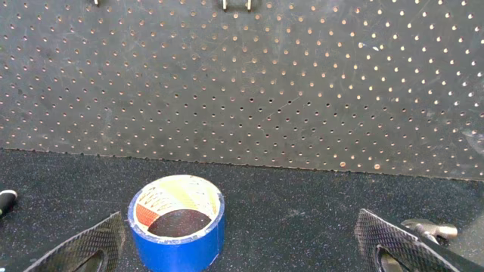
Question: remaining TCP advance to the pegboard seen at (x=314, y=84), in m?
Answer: About 0.247 metres.

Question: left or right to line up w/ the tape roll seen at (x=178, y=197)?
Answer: Should be left.

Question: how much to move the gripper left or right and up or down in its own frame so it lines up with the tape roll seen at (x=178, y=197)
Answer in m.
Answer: It's 0.075 metres to the left and 0.124 metres down in the gripper's frame.

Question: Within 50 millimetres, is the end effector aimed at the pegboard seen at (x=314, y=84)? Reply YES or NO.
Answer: NO

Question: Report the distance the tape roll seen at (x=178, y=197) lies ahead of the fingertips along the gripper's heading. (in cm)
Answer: Estimated 14.7 centimetres.

